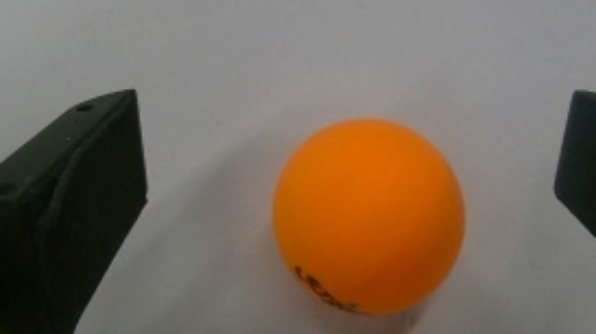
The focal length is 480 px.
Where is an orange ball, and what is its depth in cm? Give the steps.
Pixel: (370, 215)
Edges: (300, 146), (439, 285)
Size in the image = √((439 - 300)² + (285 - 146)²) = 197 px
Actual size ≈ 3.8 cm
Distance = focal length × actual size / size in the image = 480 × 3.8 / 197 = 9.3 cm
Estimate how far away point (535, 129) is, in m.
0.137
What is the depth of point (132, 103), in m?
0.090
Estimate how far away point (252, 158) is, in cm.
12.8
